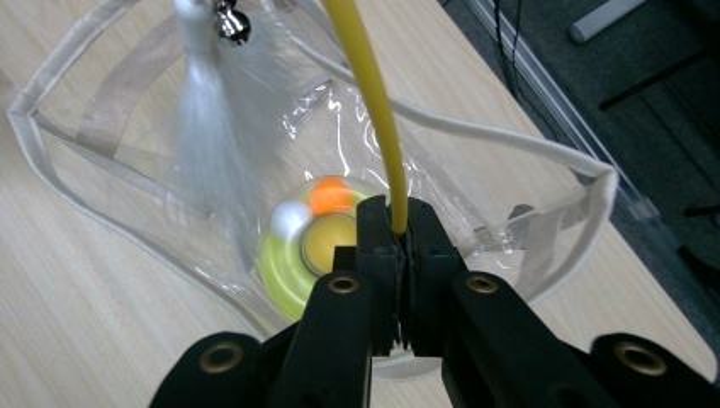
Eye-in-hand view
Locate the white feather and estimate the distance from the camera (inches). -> (209, 145), 13.9 inches
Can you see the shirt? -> no
